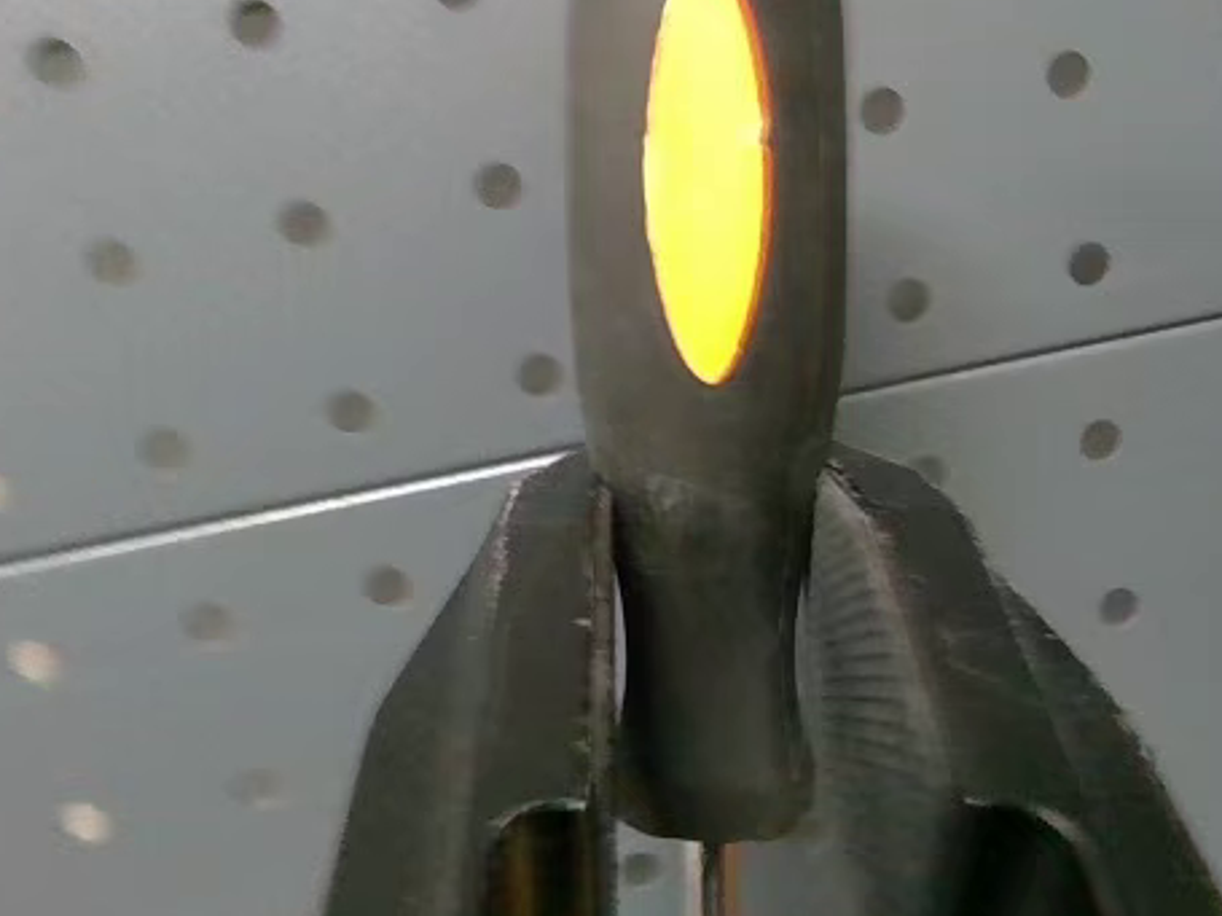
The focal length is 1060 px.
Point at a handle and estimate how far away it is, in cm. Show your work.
Pixel: (705, 275)
Opposite edges: (576, 322), (839, 322)
Apparent span = 839 - 576 = 263 px
Real span ≈ 2.2 cm
Distance from the camera = focal length * real span / apparent span = 1060 * 2.2 / 263 = 8.9 cm
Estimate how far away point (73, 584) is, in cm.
15.6
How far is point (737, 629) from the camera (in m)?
0.087
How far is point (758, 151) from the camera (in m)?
0.080
